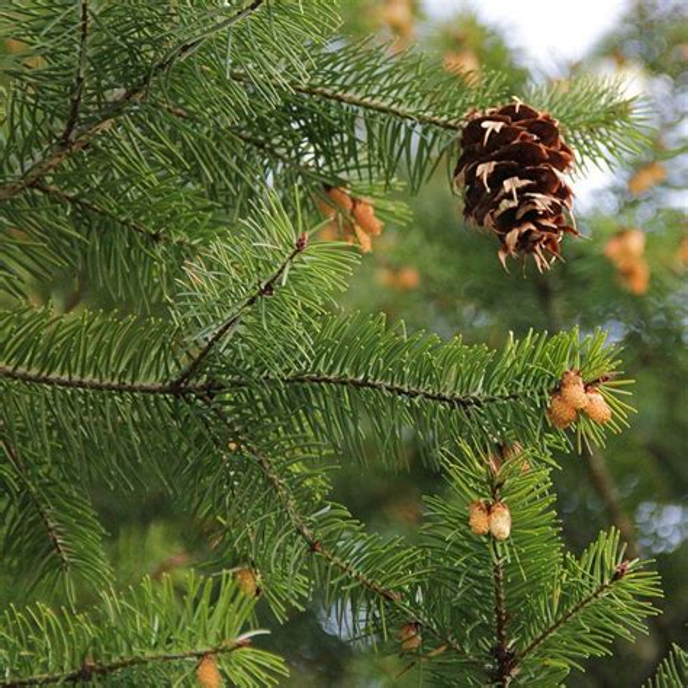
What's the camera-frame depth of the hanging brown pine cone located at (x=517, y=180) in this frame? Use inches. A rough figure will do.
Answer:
29 inches
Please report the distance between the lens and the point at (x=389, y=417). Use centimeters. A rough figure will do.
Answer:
68 centimeters
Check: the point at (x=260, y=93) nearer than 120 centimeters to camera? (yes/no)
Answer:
yes
